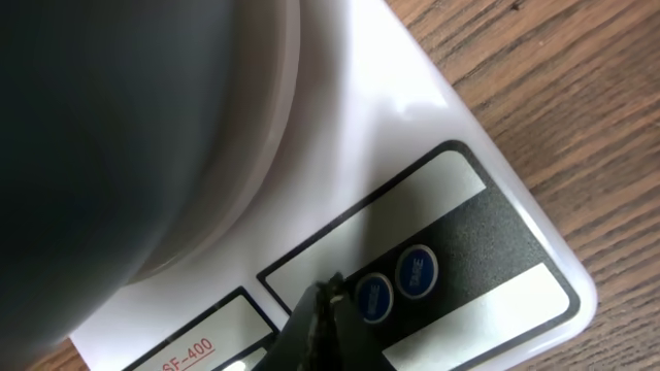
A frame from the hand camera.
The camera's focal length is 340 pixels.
[INFO] camera depth of the scale seen at (423, 130): 8 cm
[INFO] camera range to the spot at pixel (396, 260): 9 cm
[INFO] depth reading for the spot at pixel (104, 309): 11 cm
[INFO] range to the spot at pixel (439, 65): 10 cm
[INFO] straight-line distance the scale seen at (423, 130) to the spot at pixel (104, 309): 12 cm
[INFO] line length the spot at pixel (380, 52) to the spot at pixel (503, 248): 6 cm
[INFO] lens-to-spot at pixel (380, 52) distance: 8 cm
[INFO] the spot at pixel (503, 248) depth estimate: 8 cm
